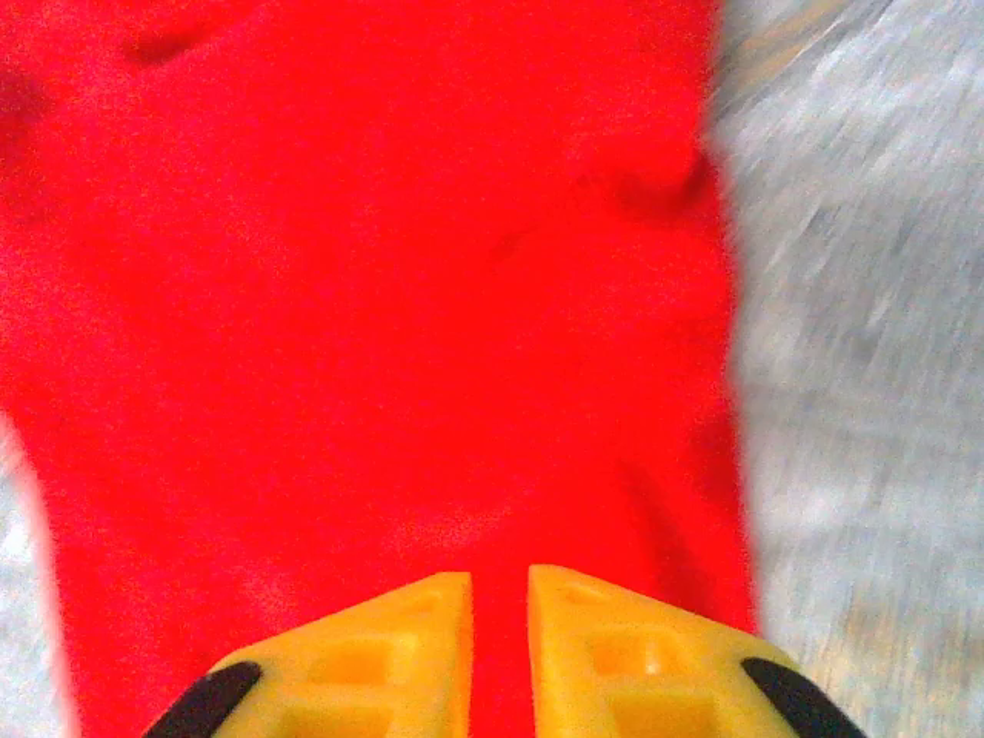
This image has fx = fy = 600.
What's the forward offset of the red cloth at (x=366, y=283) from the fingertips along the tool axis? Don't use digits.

eight centimetres

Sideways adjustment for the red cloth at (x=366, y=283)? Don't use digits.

left: three centimetres

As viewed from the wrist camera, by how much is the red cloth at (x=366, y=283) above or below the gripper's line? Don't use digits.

up: three centimetres

